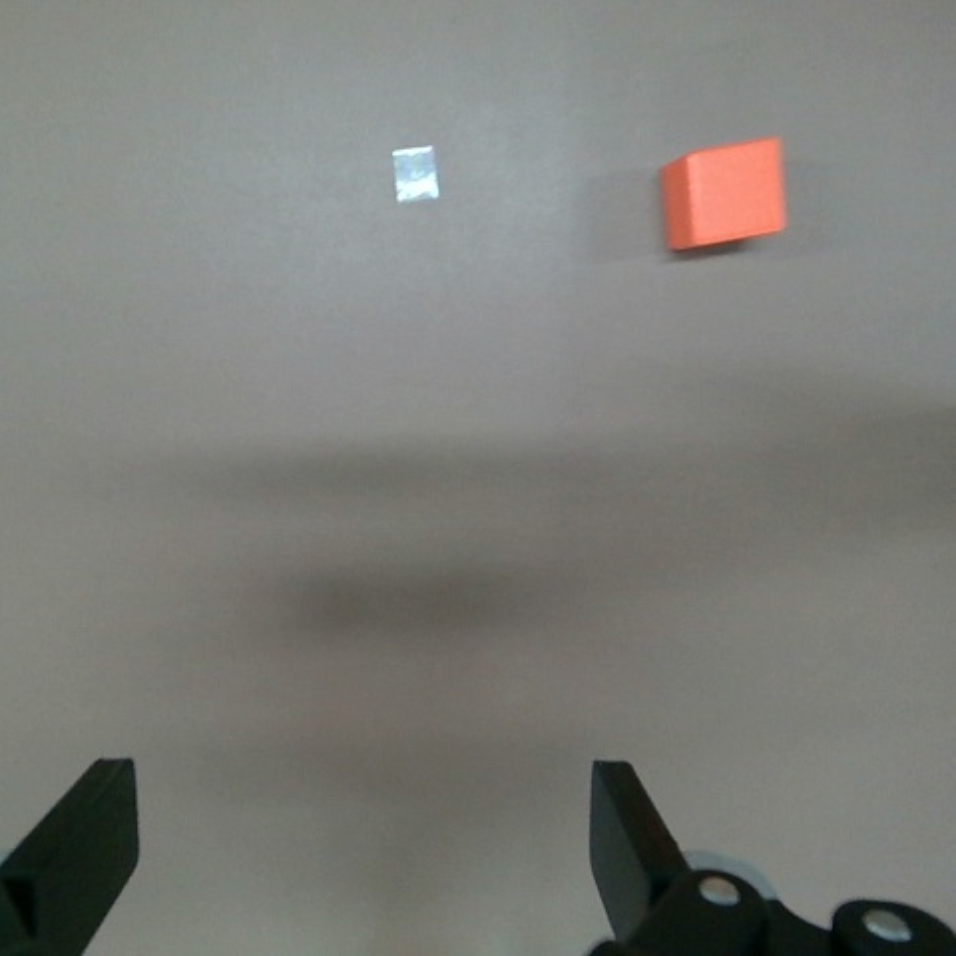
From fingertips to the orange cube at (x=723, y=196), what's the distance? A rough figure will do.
The straight-line distance between the gripper tips and the orange cube at (x=723, y=196) is 0.38 m.
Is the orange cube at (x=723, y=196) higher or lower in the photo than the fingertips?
The orange cube at (x=723, y=196) is higher in the photo.
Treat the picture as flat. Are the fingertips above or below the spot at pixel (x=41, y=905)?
In the picture, the fingertips are above the spot at pixel (x=41, y=905).
